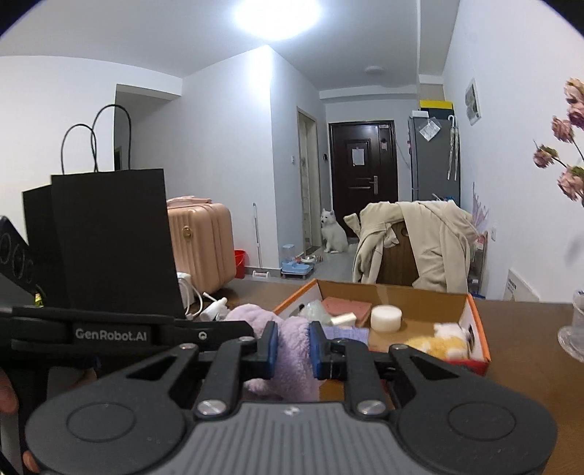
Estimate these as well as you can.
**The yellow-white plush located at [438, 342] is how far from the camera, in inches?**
Depth: 13.1 inches.

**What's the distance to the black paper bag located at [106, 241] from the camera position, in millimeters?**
About 317 millimeters.

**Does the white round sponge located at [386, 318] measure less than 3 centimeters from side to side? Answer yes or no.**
no

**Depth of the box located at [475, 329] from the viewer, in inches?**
Depth: 13.5 inches.

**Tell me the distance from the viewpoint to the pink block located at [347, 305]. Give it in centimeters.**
Close to 52.3 centimeters.

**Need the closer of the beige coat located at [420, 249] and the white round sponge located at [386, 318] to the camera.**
Should be the white round sponge.

